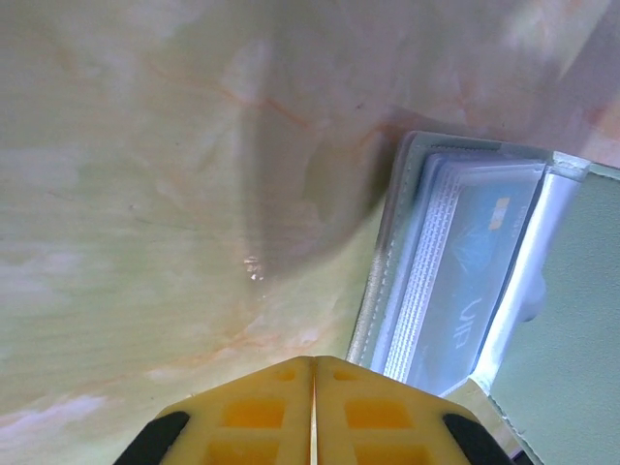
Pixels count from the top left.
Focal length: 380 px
Taking pixel column 26, row 346 as the reference, how far behind it is pixel column 562, row 184 in depth? Roughly is fine. Don't use digits.
sixty-one millimetres

Report the depth value at pixel column 247, row 57. Roughly is fine. Don't use digits.
seventy-one millimetres

Compute the depth of pixel column 468, row 99 in camera coordinates. Roughly is fine. Don't use digits.
one hundred sixteen millimetres

